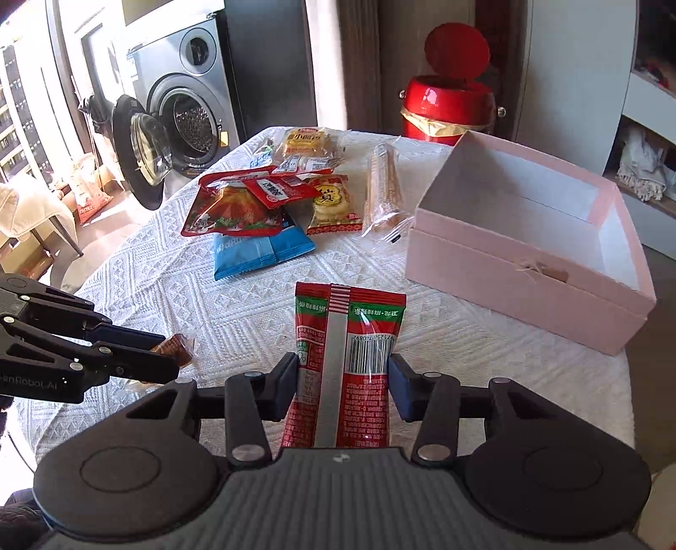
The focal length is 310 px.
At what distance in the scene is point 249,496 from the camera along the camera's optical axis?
0.139ft

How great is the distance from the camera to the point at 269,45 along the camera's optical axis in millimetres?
721

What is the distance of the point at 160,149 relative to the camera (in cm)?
101.1

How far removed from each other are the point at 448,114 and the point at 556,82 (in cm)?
65.4

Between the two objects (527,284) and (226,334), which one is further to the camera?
(226,334)

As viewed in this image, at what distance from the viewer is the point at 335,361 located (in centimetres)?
11.8

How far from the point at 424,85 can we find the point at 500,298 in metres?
0.677

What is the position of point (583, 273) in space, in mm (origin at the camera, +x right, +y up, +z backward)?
(160, 8, -164)

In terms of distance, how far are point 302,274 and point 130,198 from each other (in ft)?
6.093

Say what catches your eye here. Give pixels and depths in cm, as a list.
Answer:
- red lidded bin [452, 106]: 64.2 cm
- long red snack pack [344, 360]: 11.8 cm
- open door [149, 149]: 94.4 cm
- blue pack [258, 252]: 27.6 cm

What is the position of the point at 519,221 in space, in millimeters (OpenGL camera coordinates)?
(194, 70, -300)

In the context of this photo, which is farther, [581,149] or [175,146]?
[175,146]

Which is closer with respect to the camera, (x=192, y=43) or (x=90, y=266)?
(x=192, y=43)

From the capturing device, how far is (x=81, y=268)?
115.6 centimetres

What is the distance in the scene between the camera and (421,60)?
84.7 centimetres

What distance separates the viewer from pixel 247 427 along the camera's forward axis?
65 mm

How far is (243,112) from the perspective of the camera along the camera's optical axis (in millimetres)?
954

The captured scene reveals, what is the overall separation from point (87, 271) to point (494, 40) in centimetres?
214.0
